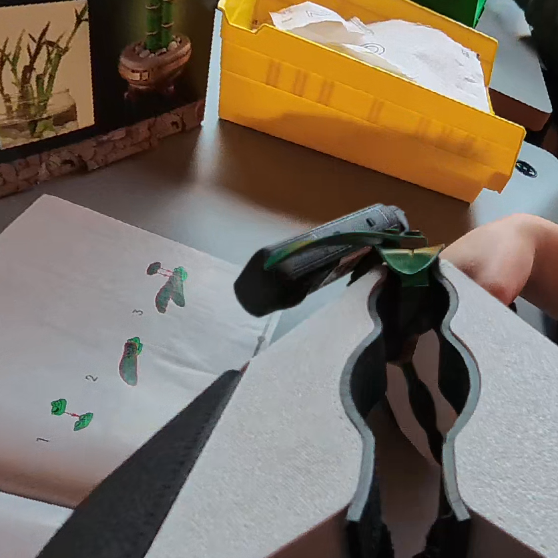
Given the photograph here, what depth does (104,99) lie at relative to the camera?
1.390 ft

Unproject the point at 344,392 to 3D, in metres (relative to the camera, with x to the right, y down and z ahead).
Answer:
(0.012, 0.019, 0.090)

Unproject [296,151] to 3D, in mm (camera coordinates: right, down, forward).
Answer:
(26, -120, 536)

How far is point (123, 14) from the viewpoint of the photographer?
0.396 metres

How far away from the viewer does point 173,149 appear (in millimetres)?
492

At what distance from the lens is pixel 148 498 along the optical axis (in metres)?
0.078

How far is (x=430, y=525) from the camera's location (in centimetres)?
29.7

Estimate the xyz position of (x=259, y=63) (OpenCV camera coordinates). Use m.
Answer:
(-0.006, -0.179, 0.487)

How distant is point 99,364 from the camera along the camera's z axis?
33.7 cm

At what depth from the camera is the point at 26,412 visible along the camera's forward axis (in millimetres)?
305

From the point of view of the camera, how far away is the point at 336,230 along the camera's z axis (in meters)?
0.155

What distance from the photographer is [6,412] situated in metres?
0.303
